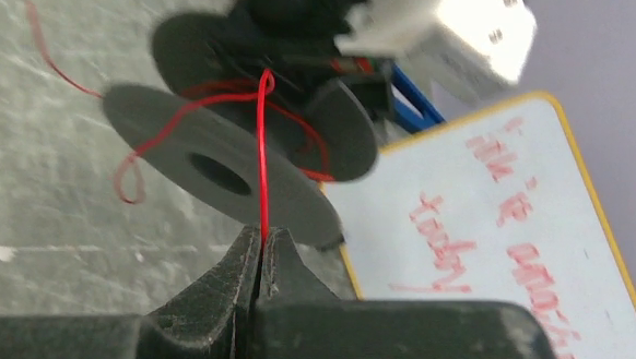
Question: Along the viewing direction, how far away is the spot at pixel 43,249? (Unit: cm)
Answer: The camera is 44.7 centimeters from the spot at pixel 43,249.

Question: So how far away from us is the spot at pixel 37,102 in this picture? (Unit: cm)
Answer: 47.2 centimeters or so.

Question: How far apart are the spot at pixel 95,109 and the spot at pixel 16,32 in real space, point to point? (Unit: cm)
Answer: Estimated: 11.2 centimeters.

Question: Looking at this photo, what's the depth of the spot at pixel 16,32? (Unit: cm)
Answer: Close to 47.6 centimeters.

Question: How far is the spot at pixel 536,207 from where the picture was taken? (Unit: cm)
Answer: I'd estimate 51.2 centimeters.

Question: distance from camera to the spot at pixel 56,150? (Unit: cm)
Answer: About 47.2 centimeters from the camera.

